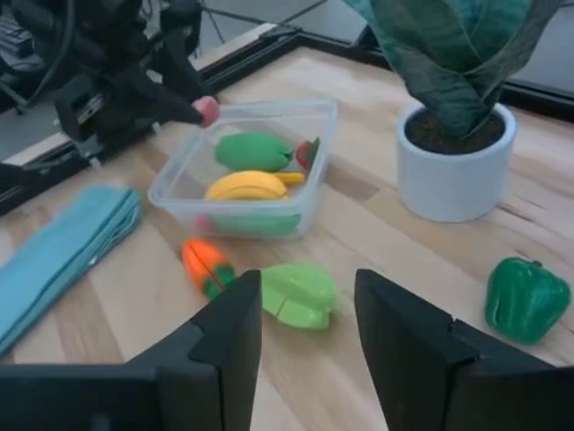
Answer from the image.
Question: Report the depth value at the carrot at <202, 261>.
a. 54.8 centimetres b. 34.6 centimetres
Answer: b

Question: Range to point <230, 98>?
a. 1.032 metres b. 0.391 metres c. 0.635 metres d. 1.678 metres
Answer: c

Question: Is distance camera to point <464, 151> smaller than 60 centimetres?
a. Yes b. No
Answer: a

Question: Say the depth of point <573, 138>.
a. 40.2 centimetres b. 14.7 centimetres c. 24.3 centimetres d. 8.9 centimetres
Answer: a

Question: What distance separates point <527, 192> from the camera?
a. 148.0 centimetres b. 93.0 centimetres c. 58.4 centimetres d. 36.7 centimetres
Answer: d

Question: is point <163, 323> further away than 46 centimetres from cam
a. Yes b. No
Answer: b

